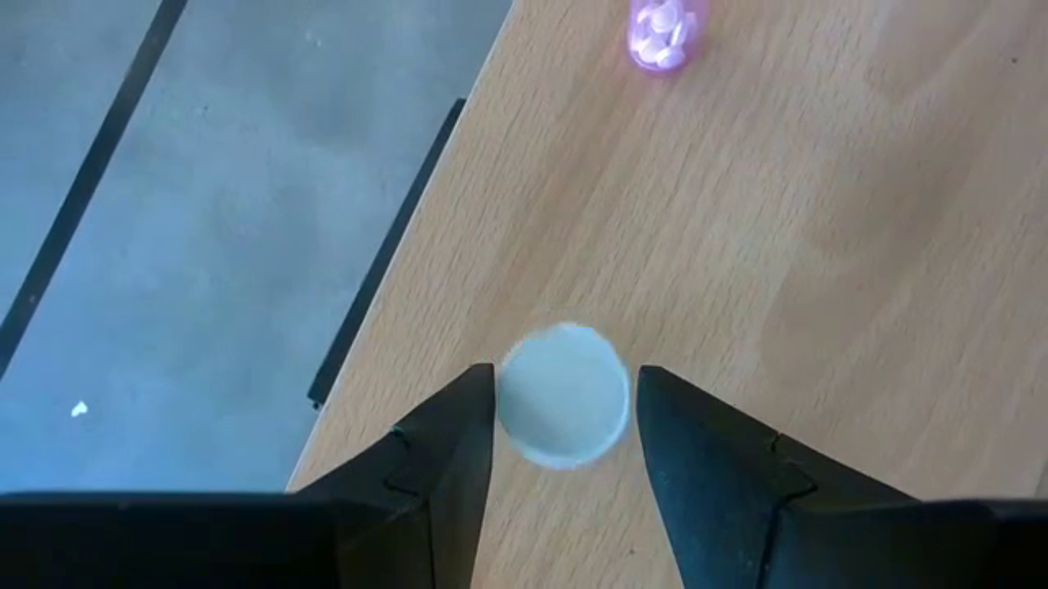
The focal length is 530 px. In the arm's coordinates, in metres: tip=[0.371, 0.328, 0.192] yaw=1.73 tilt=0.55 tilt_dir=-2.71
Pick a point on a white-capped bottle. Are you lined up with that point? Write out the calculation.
White-capped bottle: pixel (562, 395)
Where the gripper would land: (576, 391)
Gap right in the image: about -0.002 m
Gap up in the image: about -0.001 m
Image right, in the arm's axes = (cos(yaw), sin(yaw)) = (cos(1.73), sin(1.73)) = (-0.159, 0.987)
Image up, in the arm's axes = (-sin(yaw), cos(yaw)) = (-0.987, -0.159)
Move = gap right * image right + gap up * image up = -0.002 * (-0.159, 0.987) + (-0.001) * (-0.987, -0.159) = (0.001, -0.002) m
Goal = tip + move = (0.371, 0.328) + (0.001, -0.002) = (0.372, 0.326) m
Distance to move = sqrt(0.001^2 + (-0.002)^2) = 0.002 m
Lined up (within 0.02 m)? 0.002 < 0.02, so yes
